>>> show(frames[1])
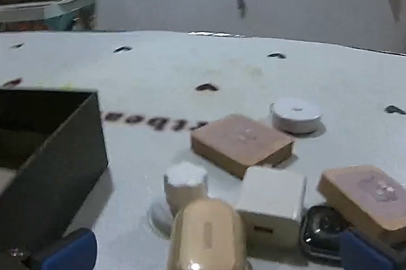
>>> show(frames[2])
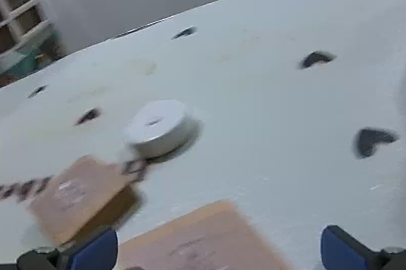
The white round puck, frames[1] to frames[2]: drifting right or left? Left.
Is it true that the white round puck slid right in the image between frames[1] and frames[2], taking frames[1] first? No.
